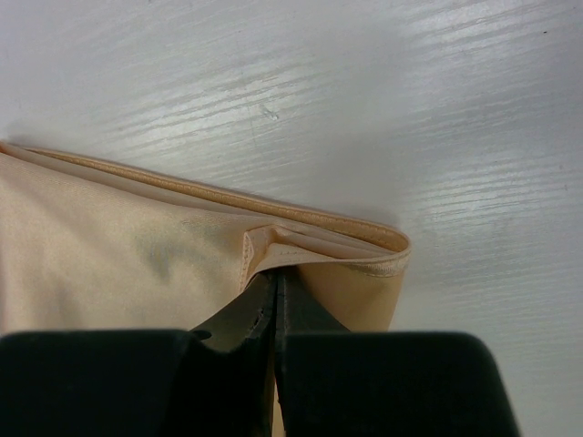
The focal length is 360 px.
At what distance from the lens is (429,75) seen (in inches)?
4.69

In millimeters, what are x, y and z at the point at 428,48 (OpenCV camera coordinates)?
(44, -56, 116)

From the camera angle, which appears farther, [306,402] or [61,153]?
[61,153]

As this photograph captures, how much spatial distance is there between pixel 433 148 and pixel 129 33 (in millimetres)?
116

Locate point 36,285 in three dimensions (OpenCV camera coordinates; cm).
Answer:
(-12.8, 3.2, 17.8)

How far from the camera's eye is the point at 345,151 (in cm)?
13.2

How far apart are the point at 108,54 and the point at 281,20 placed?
2.59 inches

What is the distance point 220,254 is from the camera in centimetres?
15.3

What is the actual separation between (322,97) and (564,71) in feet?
0.252

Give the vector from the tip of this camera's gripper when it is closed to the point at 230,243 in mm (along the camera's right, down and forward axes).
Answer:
(-21, -10, 0)

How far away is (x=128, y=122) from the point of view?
14.1cm

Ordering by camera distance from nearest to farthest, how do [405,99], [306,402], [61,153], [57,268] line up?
[306,402]
[405,99]
[61,153]
[57,268]

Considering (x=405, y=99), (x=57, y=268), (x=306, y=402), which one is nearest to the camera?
(x=306, y=402)

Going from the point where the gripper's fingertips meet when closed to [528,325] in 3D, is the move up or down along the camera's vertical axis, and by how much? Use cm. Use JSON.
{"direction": "down", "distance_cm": 2.4}

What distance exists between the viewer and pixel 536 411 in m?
0.162

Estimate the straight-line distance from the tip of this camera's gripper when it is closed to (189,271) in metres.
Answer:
0.042

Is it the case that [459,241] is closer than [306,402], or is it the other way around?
[306,402]

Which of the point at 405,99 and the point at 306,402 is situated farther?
the point at 405,99

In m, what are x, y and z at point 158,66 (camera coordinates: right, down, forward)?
(-0.049, -0.057, 0.131)

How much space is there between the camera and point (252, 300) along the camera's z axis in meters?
0.098

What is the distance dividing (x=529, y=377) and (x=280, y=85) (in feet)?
0.531

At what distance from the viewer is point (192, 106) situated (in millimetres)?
135

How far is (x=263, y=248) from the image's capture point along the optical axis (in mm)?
145

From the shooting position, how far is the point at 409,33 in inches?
4.55

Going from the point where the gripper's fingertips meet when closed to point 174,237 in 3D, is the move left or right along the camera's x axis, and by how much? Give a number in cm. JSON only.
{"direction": "left", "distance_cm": 4.5}

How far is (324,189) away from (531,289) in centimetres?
9.1
